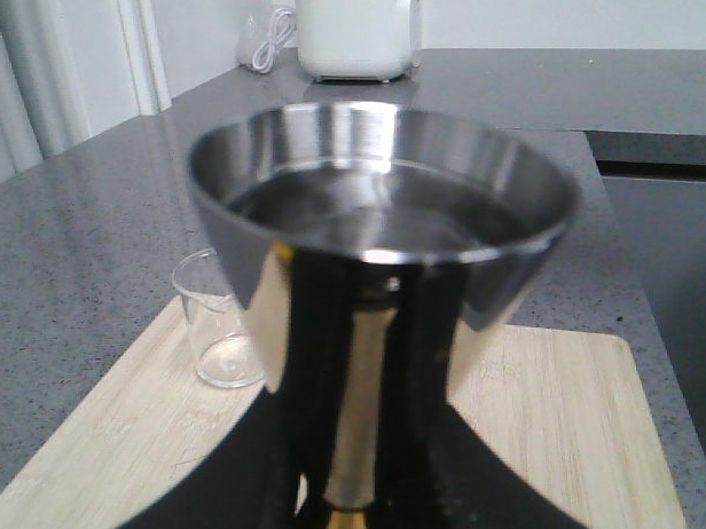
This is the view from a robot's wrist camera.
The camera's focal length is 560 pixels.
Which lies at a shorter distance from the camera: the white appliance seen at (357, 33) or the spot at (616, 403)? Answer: the spot at (616, 403)
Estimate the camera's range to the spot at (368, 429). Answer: 74 millimeters
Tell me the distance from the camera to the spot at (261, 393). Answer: 87 millimeters
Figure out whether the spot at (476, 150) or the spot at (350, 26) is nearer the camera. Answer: the spot at (476, 150)
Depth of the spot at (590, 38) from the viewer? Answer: 1180 millimeters
